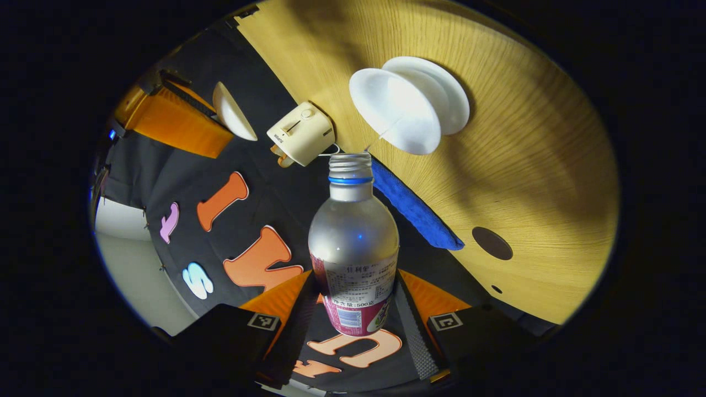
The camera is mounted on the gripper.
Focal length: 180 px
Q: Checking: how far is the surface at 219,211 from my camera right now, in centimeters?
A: 53 centimeters
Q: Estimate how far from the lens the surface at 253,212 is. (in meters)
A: 0.56 meters
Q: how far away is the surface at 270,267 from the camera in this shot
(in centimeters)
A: 48 centimeters
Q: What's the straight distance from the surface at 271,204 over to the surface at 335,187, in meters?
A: 0.53 meters
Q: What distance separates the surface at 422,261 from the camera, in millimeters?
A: 462 millimeters
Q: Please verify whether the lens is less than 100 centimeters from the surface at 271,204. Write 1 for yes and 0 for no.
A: 1
